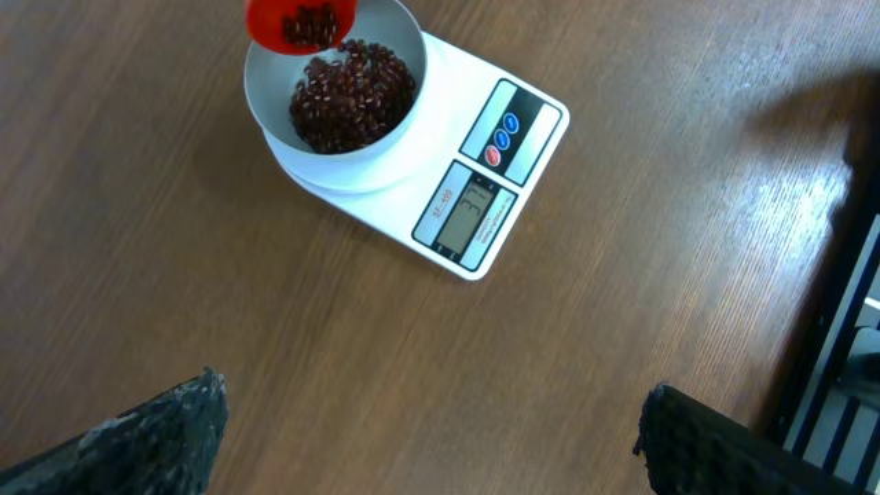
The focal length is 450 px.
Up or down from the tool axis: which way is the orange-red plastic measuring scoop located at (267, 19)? In the gripper's own frame, the vertical direction toward the orange-red plastic measuring scoop located at (267, 19) is up.
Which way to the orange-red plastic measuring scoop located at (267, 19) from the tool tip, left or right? It's left for the orange-red plastic measuring scoop located at (267, 19).
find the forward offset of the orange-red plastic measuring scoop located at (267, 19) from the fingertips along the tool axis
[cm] 19.2 cm more.
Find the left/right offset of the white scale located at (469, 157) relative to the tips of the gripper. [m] Best guess: 0.022 m to the right.
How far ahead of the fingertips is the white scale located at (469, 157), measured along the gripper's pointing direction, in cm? 26.2 cm from the fingertips.
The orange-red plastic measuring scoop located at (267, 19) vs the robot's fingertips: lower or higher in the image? In the image, the orange-red plastic measuring scoop located at (267, 19) appears higher than the robot's fingertips.
